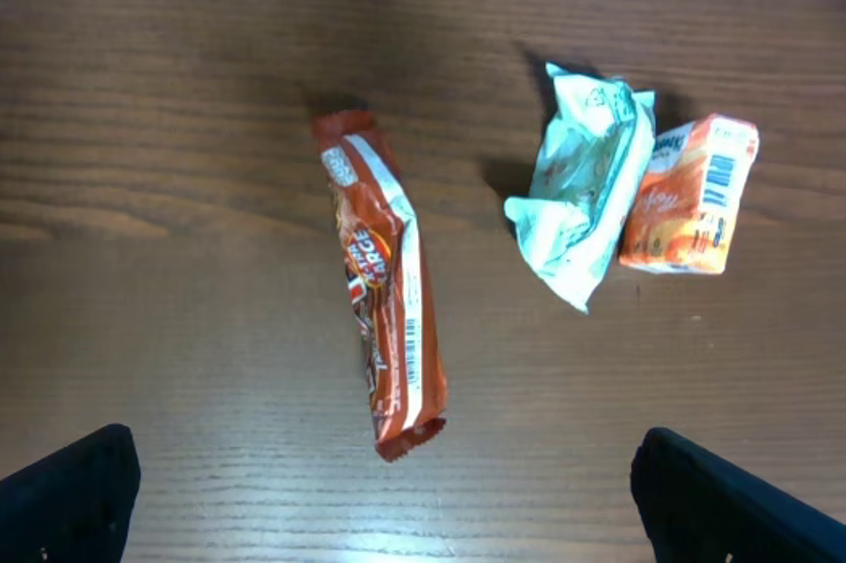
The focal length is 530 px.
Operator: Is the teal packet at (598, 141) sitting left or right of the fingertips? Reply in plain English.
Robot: The lateral correction needed for the teal packet at (598, 141) is to the right.
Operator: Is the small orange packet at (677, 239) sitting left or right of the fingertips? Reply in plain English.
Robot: The lateral correction needed for the small orange packet at (677, 239) is to the right.
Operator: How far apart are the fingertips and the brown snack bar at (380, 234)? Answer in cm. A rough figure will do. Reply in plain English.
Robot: Measured at the fingertips, my distance to the brown snack bar at (380, 234) is 17cm.
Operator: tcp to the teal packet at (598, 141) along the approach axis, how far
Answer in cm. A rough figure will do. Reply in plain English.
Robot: Counting only the direction the gripper points, the teal packet at (598, 141) is ahead of the jaw tips by 19cm.
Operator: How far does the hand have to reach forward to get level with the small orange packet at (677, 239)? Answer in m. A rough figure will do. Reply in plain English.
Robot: The forward distance from the fingertips along the tool axis to the small orange packet at (677, 239) is 0.16m.
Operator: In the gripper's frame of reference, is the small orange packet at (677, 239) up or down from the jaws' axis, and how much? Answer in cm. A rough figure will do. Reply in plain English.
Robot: In the end effector's frame, the vertical correction needed to align with the small orange packet at (677, 239) is 2cm down.
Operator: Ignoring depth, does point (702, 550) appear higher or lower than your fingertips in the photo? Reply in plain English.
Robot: In the photo, point (702, 550) appears lower than the fingertips.
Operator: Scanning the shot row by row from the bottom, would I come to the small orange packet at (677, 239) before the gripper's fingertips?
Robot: No.
